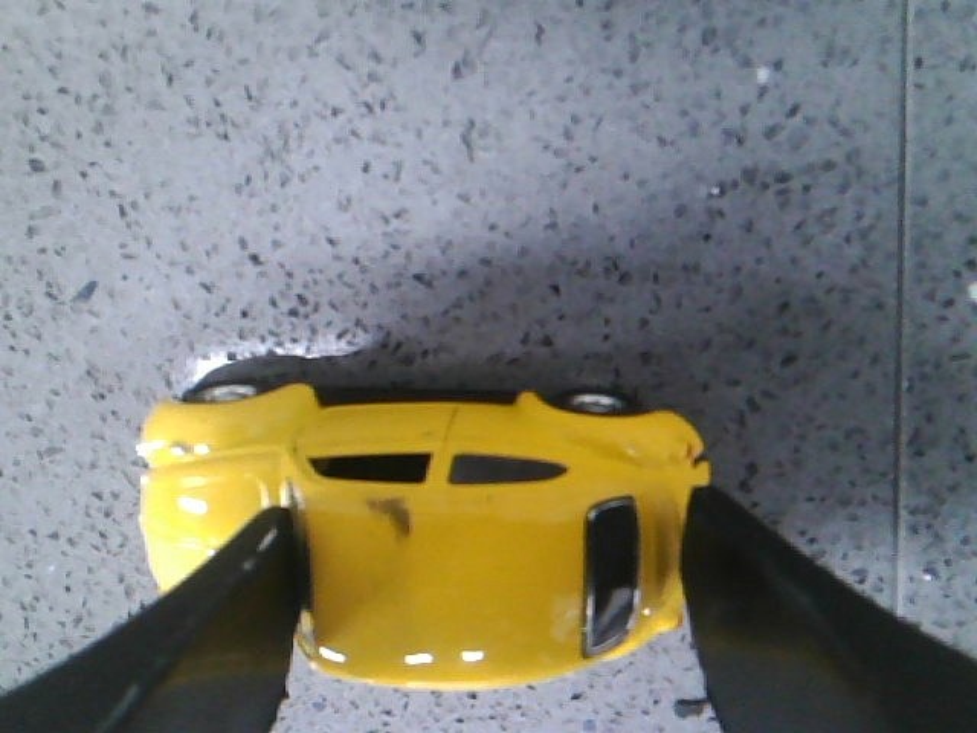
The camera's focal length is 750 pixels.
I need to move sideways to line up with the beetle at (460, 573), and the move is 0.006 m left.
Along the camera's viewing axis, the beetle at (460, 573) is 0.109 m out.
